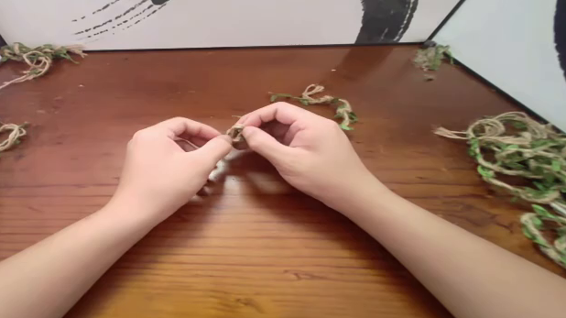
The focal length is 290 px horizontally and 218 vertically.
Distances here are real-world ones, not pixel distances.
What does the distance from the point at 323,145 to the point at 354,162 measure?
3.1 centimetres

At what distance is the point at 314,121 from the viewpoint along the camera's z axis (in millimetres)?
247

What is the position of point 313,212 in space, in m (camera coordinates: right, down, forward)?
(0.023, 0.063, 0.289)

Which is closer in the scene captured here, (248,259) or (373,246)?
(248,259)

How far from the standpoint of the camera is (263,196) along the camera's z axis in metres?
0.291

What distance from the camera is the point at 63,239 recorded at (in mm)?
163

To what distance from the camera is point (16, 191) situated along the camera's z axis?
228 millimetres

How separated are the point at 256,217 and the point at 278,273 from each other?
0.057 metres

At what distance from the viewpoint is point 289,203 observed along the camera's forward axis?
291 mm

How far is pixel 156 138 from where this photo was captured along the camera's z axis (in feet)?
0.716

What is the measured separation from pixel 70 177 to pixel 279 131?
220mm

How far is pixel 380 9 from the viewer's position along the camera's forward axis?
0.470 m

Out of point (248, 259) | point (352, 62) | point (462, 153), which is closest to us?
point (248, 259)

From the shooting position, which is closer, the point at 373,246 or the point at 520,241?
the point at 373,246

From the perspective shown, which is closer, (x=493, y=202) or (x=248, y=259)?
(x=248, y=259)

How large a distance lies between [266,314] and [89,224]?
0.149 m

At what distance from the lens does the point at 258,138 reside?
24.5cm

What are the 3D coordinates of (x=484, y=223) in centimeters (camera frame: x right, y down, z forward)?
(16.3, 7.1, 32.6)

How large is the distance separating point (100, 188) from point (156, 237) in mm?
84

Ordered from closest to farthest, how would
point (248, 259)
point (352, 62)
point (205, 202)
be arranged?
point (248, 259) → point (205, 202) → point (352, 62)

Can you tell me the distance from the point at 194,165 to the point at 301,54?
1.240ft

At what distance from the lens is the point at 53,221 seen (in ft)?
0.717

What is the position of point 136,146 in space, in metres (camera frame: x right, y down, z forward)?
(-0.115, -0.012, 0.211)
